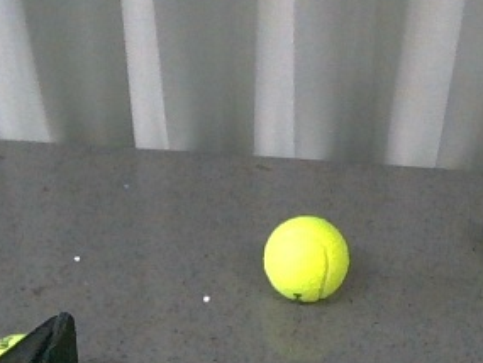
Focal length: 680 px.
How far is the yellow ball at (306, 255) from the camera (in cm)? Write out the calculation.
Real size ≈ 6.6 cm
Endpoints: (306, 216), (306, 301)
Size in pixels = 301 − 216 = 85 px
Depth = focal length × real size / size in pixels = 680 × 6.6 / 85 = 52.8 cm
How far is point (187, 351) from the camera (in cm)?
49.0
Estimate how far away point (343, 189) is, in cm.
70.2
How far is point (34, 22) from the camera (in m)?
0.70
